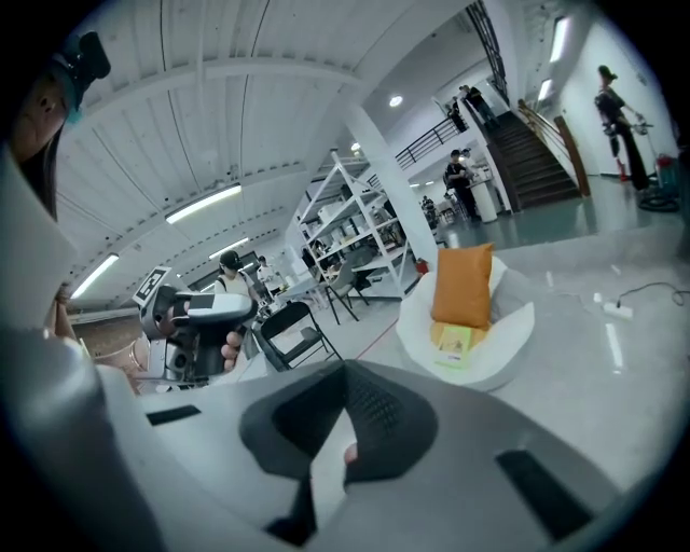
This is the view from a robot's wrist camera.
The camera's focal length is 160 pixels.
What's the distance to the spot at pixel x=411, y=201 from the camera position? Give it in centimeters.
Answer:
Roughly 174.4 centimeters
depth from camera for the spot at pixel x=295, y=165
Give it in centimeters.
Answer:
Roughly 261.5 centimeters
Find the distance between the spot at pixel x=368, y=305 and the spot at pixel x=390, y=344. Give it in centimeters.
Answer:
Roughly 109.2 centimeters
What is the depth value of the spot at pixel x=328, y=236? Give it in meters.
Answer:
Roughly 3.301 meters
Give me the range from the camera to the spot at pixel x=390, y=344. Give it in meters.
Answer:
Roughly 1.414 meters
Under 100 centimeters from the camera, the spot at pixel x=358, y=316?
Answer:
No
